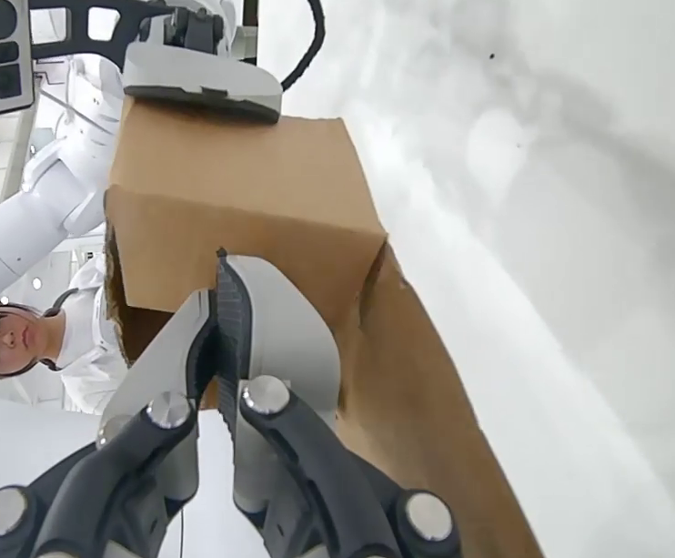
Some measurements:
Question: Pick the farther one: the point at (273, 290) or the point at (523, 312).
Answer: The point at (523, 312).

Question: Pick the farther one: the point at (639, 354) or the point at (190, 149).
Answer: The point at (639, 354).

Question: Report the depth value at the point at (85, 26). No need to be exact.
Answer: 8 inches.

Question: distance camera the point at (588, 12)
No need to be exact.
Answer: 7 inches.

